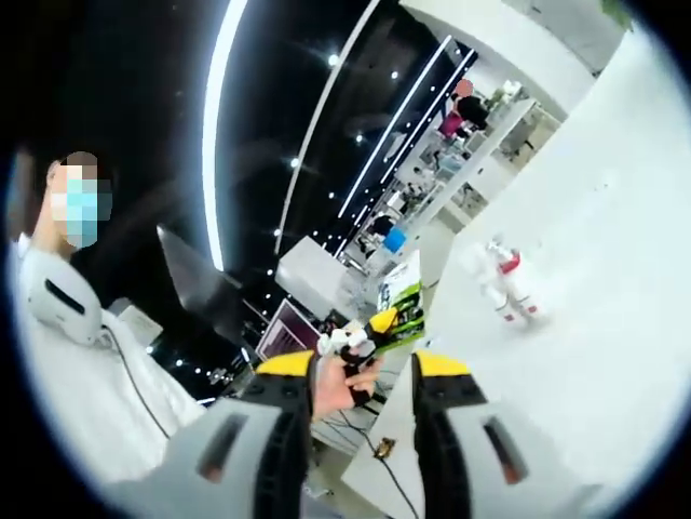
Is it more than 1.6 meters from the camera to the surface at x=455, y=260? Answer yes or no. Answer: no
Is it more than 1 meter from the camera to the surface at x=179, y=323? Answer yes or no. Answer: yes
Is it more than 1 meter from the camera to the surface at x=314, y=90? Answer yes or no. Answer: yes
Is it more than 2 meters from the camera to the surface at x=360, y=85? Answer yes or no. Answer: yes
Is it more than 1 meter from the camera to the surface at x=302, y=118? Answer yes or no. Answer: yes
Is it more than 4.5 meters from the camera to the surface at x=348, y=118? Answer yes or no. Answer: no
